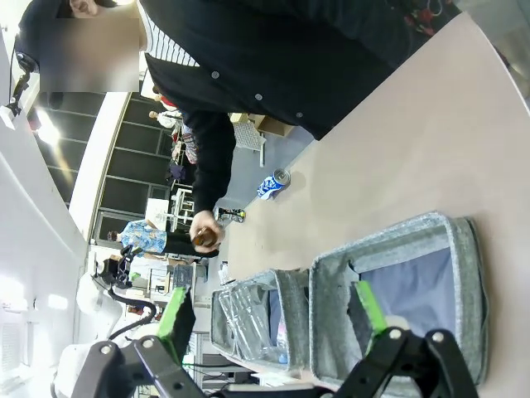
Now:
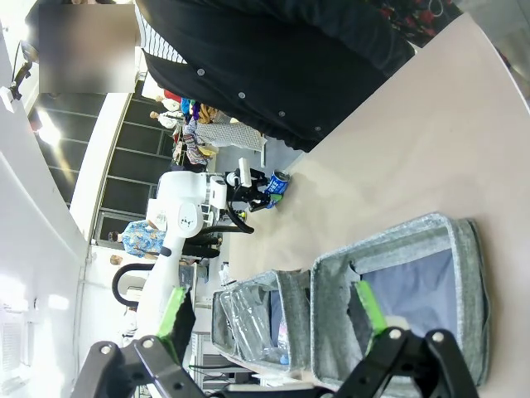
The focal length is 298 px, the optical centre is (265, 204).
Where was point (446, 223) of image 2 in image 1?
[445, 222]
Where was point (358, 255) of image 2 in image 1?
[357, 254]
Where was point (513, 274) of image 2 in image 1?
[512, 272]
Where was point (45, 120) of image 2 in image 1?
[44, 120]
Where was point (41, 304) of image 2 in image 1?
[41, 304]
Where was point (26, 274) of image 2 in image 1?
[25, 274]
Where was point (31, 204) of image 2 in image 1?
[30, 204]
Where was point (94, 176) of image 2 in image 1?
[93, 175]
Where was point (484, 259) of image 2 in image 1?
[482, 257]
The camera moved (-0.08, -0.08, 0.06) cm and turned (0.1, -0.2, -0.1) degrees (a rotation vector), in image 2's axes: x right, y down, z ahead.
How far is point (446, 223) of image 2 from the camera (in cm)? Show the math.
In image 1: (445, 222)
Lens distortion: too large to triangulate
Estimated depth ≈ 28.7 cm
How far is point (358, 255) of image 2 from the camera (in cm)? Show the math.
In image 1: (357, 254)
Lens distortion: small
Corrected for the turn = (357, 254) rotated by (-0.1, 0.2, 0.1) degrees = (358, 255)
Parallax in x = 358 - 358 = 0 px, too small to triangulate
Estimated depth ≈ 49.0 cm
